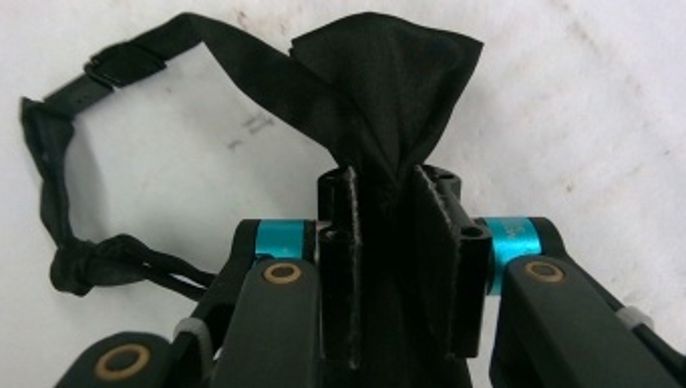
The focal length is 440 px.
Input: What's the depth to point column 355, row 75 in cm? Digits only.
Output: 10.2
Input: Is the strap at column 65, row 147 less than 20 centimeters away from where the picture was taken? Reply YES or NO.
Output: YES
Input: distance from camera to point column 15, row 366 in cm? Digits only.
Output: 12.9
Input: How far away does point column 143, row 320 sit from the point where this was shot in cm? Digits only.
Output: 12.9
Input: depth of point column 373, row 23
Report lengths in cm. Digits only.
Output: 10.0
